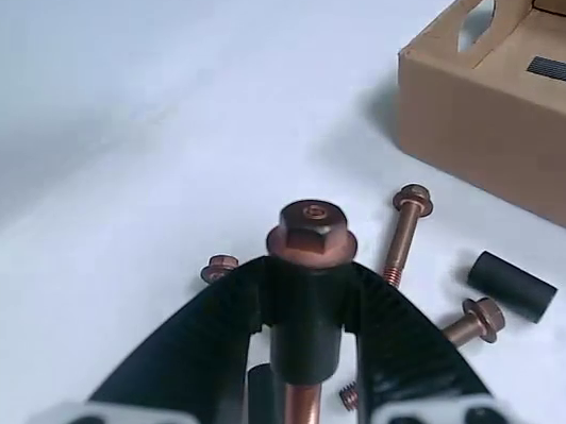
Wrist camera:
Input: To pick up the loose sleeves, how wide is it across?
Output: 1.6 cm
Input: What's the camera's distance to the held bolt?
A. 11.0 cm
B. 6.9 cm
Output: A
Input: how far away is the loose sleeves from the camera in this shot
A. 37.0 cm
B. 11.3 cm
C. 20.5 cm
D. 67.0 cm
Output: C
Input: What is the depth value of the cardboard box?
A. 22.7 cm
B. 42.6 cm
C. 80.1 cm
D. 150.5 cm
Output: A
